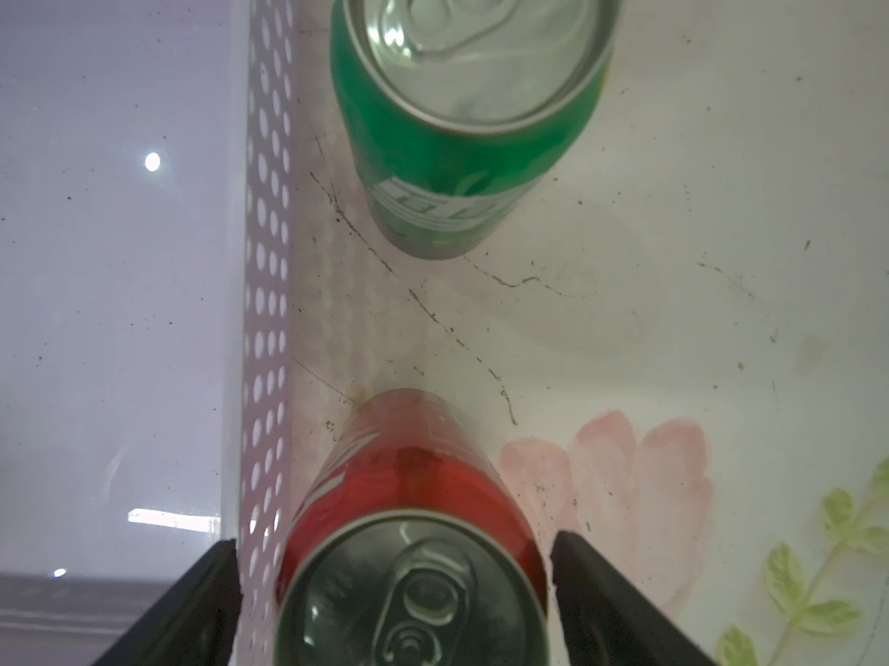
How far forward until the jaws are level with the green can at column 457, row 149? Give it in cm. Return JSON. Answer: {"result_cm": 2.5}
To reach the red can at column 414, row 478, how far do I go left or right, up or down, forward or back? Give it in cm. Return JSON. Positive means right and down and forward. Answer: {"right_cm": 0.4, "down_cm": -2.2, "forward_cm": 0.3}
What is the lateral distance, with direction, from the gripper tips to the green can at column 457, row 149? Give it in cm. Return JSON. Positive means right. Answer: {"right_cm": 1.2}
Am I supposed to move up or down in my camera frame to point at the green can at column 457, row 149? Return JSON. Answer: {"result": "up"}
